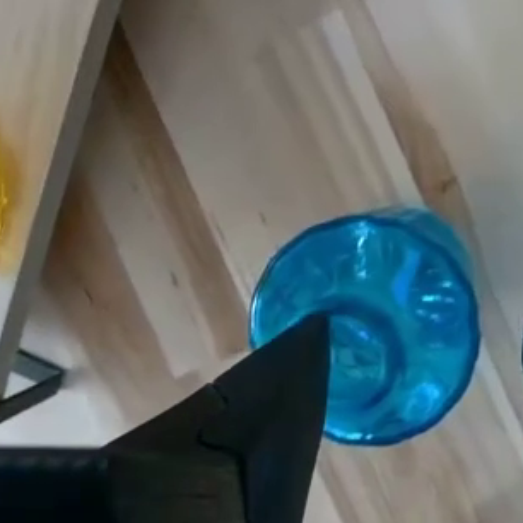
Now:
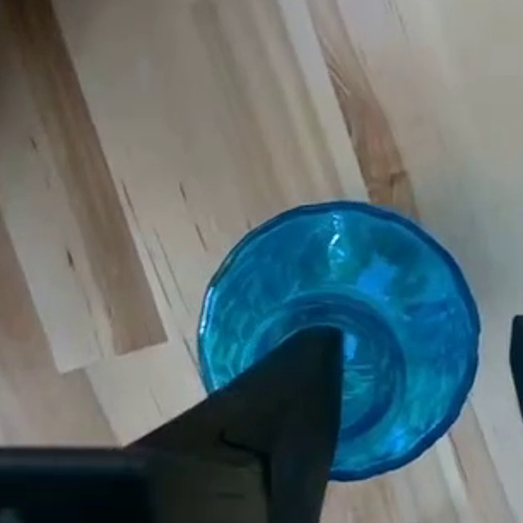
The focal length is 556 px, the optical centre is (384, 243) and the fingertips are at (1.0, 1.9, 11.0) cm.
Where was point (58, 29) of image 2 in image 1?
[147, 87]
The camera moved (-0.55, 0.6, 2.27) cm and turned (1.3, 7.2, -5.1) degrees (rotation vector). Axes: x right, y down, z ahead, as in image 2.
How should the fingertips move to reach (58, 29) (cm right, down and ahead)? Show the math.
Same point in image 1: (147, 87)
Lens distortion: small
Corrected for the turn = (147, 87) rotated by (-1.3, -7.2, 5.1) degrees = (77, 66)
Disparity in y = 66 - 29 = 37 px
Pixels from centre = 66 - 243 = -177 px
Depth = (focal length · move down - pixels from centre · move ahead) / disparity = (556 · 0.6 - (-177) · 2.27) / 37 = (333.6 - (-401.79)) / 37 = 735.39 / 37 = 19.9 cm
Right of the camera ≈ -11.8 cm
Down from the camera ≈ -7.8 cm
From the fingertips = (right, down, depth) - fingertips = (-11.8, -7.8, 19.9) - (1.0, 1.9, 11.0) = (-12.8, -9.7, 8.9) cm
Between the fingers? no
